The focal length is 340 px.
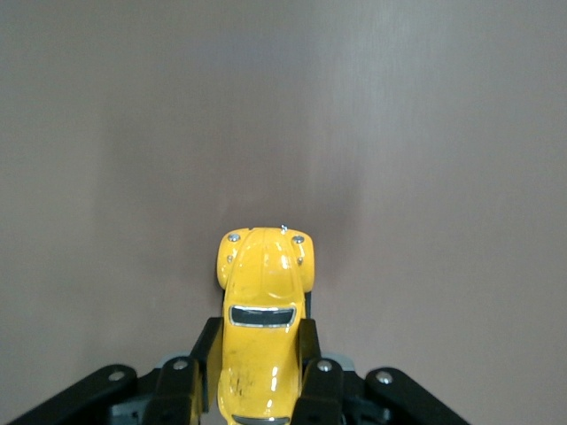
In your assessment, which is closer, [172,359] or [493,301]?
[172,359]

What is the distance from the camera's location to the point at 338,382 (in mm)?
108

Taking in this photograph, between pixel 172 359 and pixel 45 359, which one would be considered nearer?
pixel 172 359

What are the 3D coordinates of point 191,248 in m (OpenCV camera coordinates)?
(-0.049, 0.018, 0.178)

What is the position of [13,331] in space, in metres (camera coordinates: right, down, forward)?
(-0.143, 0.062, 0.179)

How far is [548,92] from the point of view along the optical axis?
0.18 m

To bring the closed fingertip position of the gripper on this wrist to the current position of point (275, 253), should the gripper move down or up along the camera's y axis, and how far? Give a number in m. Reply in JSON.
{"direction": "up", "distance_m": 0.042}

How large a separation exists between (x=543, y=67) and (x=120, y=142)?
22.2 centimetres

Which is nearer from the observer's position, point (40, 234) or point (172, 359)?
point (172, 359)

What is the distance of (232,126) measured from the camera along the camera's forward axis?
6.93 inches

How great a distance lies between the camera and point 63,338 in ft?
0.59

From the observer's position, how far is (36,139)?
0.18 meters

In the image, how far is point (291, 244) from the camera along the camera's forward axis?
0.16 metres

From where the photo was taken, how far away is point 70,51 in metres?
0.17

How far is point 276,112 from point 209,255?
0.08 m

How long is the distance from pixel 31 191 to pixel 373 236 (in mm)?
179

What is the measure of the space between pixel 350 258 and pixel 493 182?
0.278 feet

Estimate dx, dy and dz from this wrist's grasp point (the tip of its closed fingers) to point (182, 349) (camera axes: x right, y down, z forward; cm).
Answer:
(-4.4, 1.2, 1.6)

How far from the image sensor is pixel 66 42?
174 millimetres

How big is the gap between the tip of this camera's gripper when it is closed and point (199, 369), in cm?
4.7

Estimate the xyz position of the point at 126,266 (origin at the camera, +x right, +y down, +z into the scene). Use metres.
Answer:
(-0.083, 0.028, 0.178)

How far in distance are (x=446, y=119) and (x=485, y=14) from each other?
2.24 inches

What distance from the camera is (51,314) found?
17.8 centimetres

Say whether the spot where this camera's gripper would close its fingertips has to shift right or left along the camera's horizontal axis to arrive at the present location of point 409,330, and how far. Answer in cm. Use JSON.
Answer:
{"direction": "right", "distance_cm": 7.6}
